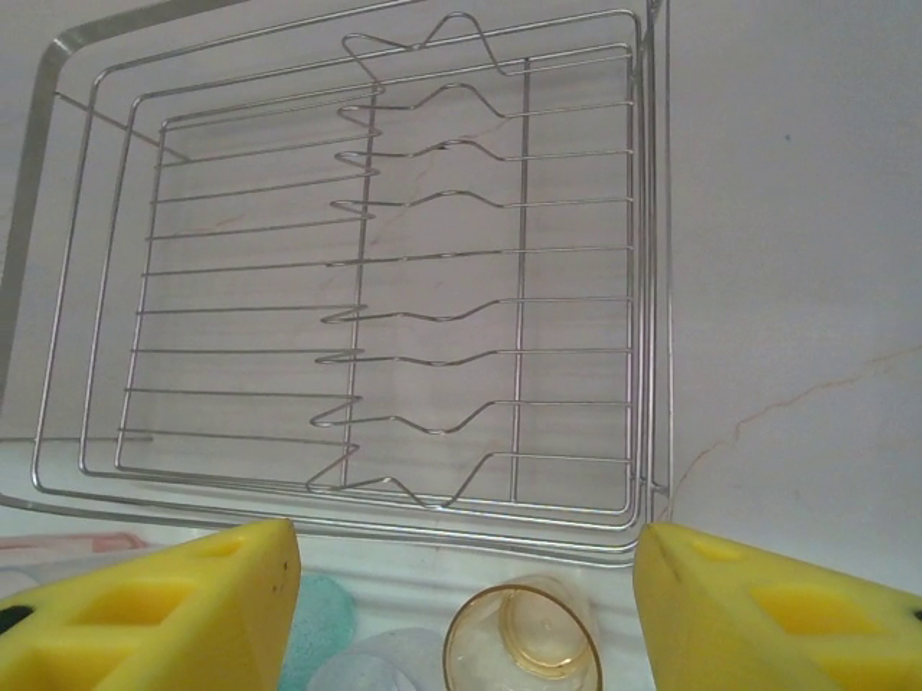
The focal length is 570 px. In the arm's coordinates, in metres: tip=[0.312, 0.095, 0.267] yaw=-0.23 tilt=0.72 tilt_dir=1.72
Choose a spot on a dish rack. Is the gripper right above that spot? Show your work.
Dish rack: pixel (334, 277)
Going straight down, the gripper lands at: (595, 483)
Error right in the picture: about -0.179 m
Error up in the picture: about 0.141 m
Picture right, in the arm's axes = (cos(yaw), sin(yaw)) = (cos(-0.23), sin(-0.23)) = (0.974, -0.228)
Picture up, in the arm's axes = (-sin(yaw), cos(yaw)) = (0.228, 0.974)
Move = error right * picture right + error up * picture up = -0.179 * (0.974, -0.228) + 0.141 * (0.228, 0.974) = (-0.142, 0.178) m
Target = tip + move = (0.312, 0.095) + (-0.142, 0.178) = (0.170, 0.273) m
Distance to move = sqrt((-0.142)^2 + 0.178^2) = 0.228 m
Lined up (within 0.02 m)? 0.228 >= 0.02, so no
